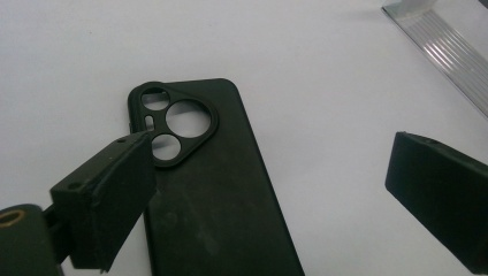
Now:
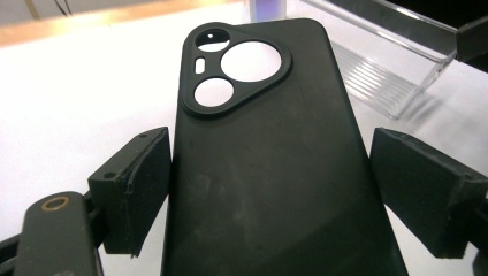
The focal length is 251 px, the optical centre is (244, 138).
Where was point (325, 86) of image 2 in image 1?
moved
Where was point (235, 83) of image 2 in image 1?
moved
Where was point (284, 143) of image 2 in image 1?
moved
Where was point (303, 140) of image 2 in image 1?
moved
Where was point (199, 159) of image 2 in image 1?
moved
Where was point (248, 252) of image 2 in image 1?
moved
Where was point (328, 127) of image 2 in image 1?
moved
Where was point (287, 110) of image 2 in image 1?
moved
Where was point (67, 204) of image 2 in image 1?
on the gripper
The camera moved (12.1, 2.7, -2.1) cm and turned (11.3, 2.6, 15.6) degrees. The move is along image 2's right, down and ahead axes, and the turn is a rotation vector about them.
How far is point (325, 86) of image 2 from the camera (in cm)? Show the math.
Match in image 1: it moved, so can't triangulate
Estimated depth: about 10.2 cm
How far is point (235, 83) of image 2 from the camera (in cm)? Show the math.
Match in image 1: it moved, so can't triangulate
Estimated depth: about 10.5 cm
